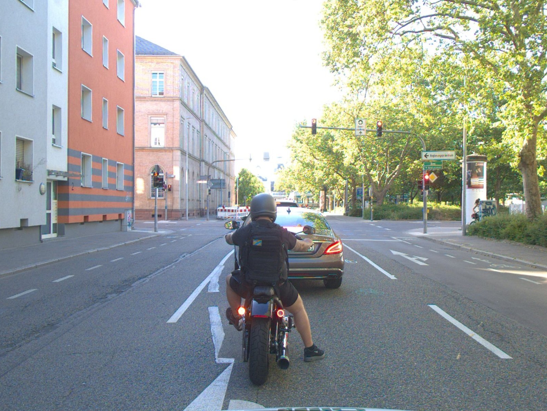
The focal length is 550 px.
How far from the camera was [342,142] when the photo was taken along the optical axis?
60.3 m

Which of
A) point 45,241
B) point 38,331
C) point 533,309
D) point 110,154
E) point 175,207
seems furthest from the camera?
point 175,207

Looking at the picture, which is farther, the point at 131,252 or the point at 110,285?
the point at 131,252

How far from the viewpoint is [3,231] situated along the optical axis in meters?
17.3

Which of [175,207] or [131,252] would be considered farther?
[175,207]

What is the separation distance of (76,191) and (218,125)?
54393mm

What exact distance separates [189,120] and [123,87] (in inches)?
961

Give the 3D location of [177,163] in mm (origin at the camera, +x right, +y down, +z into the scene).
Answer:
(-8316, -3505, 48352)

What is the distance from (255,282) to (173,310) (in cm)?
358

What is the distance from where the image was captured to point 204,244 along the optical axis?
857 inches

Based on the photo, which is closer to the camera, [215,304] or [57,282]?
[215,304]

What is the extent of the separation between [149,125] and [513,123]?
117 ft

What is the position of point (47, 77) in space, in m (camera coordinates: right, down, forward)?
(-8.09, -4.35, 19.99)

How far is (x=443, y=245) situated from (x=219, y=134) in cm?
5744

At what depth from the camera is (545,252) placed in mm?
16998

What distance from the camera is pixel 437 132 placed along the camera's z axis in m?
50.1

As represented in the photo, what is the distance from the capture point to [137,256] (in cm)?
1670

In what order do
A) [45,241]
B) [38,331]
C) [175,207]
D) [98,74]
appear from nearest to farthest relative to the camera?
[38,331] → [45,241] → [98,74] → [175,207]

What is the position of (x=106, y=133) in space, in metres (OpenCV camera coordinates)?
(-7.99, -3.31, 26.74)

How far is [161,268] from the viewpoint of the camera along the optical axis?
1370cm

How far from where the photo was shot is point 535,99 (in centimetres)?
2063

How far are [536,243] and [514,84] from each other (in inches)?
214

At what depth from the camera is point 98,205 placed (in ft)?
84.0
